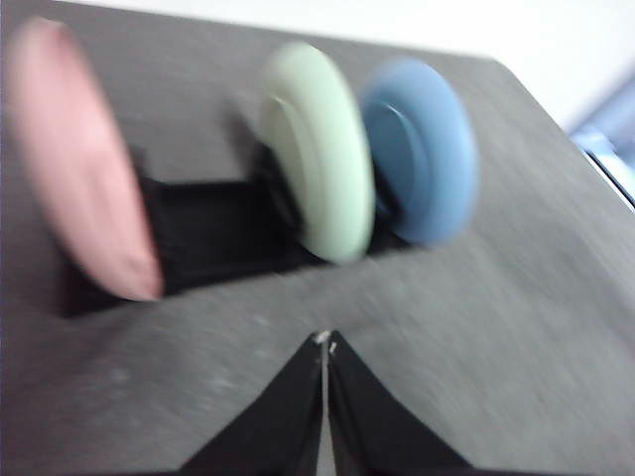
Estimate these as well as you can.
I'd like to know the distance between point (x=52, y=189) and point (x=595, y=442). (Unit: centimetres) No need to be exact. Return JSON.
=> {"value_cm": 57}
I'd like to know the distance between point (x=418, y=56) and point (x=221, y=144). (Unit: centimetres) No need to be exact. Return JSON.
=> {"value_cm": 54}
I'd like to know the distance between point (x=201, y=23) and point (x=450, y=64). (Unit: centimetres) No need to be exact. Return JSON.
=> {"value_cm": 52}
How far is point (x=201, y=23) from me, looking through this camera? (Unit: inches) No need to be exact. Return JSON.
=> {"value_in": 26}
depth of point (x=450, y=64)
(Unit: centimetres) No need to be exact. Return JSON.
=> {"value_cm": 94}
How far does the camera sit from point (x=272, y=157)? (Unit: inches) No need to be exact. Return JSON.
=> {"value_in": 17}
